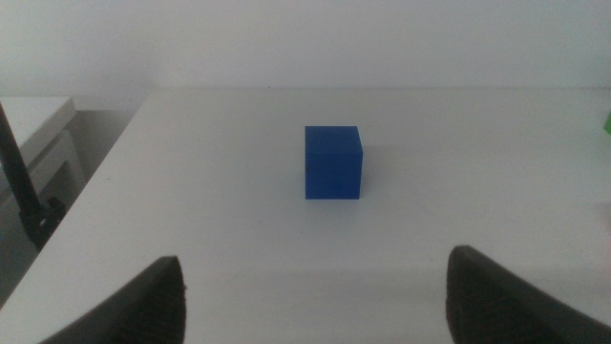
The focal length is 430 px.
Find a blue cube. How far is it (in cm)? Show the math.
Position in the image: (334, 162)
Edge pixels: (334, 126), (334, 199)
Apparent size = 199 - 126 = 73 px
True size: about 6.7 cm
Distance from the camera = focal length * true size / apparent size = 430 * 6.7 / 73 = 39.5 cm
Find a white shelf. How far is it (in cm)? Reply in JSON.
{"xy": [32, 124], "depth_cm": 52.1}
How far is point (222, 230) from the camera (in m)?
0.363
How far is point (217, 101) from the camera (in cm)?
58.9
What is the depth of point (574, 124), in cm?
53.6
